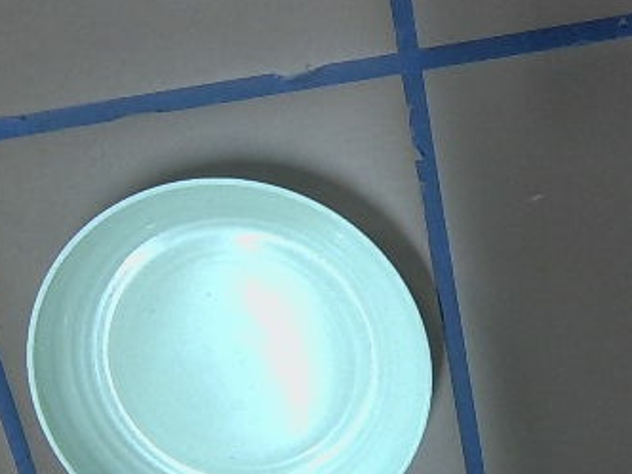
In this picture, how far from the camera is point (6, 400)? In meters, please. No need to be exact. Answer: 0.49m
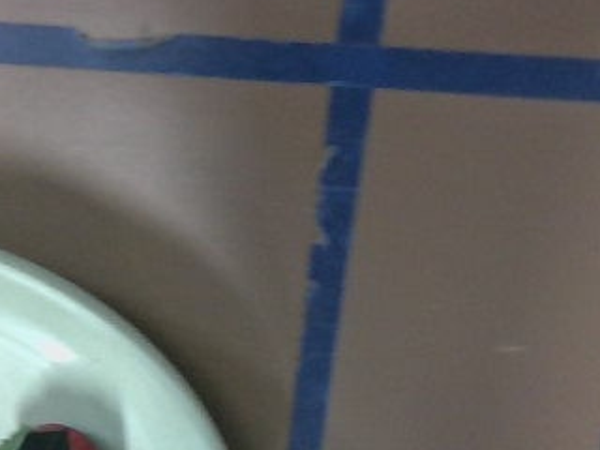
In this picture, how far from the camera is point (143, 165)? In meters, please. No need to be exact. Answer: 0.21m
